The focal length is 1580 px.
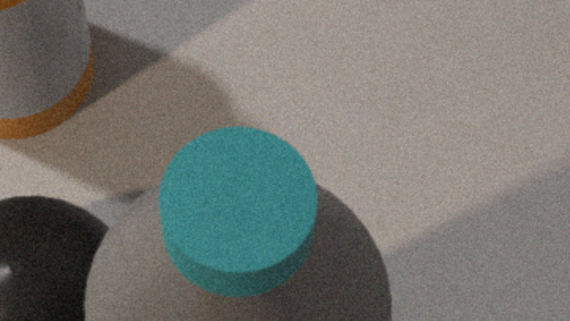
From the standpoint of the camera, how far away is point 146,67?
1.712ft

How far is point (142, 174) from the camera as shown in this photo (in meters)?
0.505

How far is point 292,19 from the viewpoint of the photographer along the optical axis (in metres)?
0.531

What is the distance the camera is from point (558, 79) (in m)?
0.524

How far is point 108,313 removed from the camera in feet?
1.109
